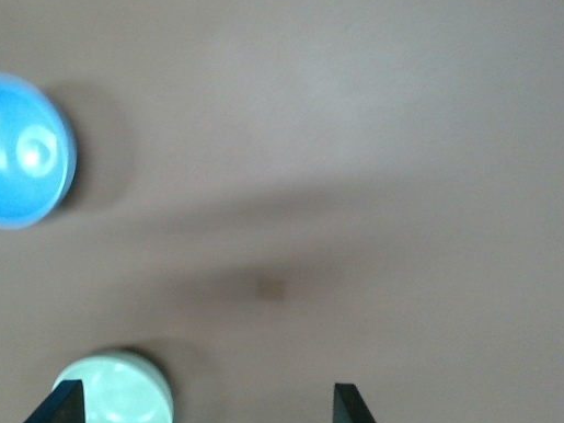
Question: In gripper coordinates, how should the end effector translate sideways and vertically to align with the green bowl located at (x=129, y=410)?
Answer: 10.9cm left / 16.7cm down

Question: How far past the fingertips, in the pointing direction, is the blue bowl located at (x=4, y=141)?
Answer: about 27.8cm

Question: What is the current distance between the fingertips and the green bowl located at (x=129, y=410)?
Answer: about 34.9cm

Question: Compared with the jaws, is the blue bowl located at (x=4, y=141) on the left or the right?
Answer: left

